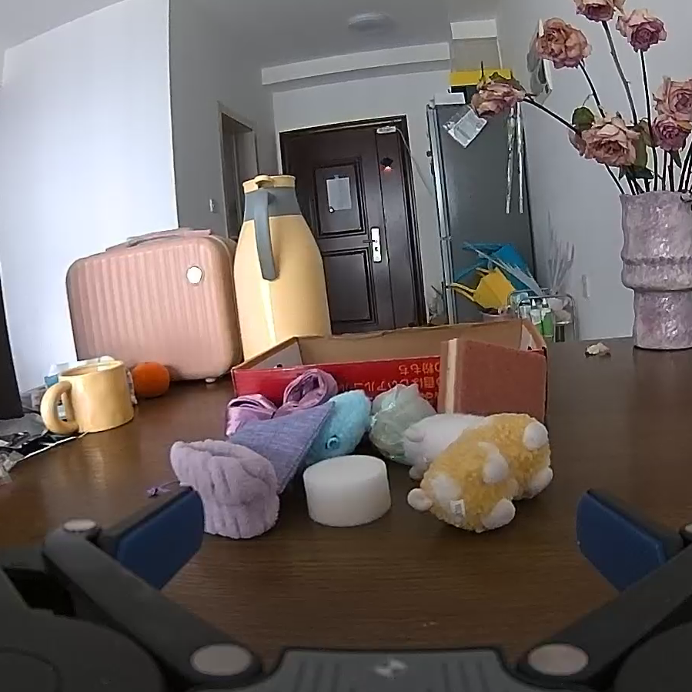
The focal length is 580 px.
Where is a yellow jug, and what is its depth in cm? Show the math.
Location: (277, 269)
Endpoints: (235, 269), (321, 259)
Apparent size = √((321 − 235)² + (269 − 259)²) = 87 px
Physical size ≈ 13.1 cm
Distance from the camera = focal length × physical size / apparent size = 580 × 13.1 / 87 = 87.3 cm
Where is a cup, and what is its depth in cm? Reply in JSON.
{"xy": [93, 393], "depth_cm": 65.5}
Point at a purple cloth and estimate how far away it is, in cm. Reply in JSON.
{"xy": [312, 386], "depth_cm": 55.5}
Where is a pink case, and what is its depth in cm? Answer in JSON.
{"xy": [158, 296], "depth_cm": 86.9}
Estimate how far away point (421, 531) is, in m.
0.361
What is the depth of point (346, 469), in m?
0.399
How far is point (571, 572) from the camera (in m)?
0.289
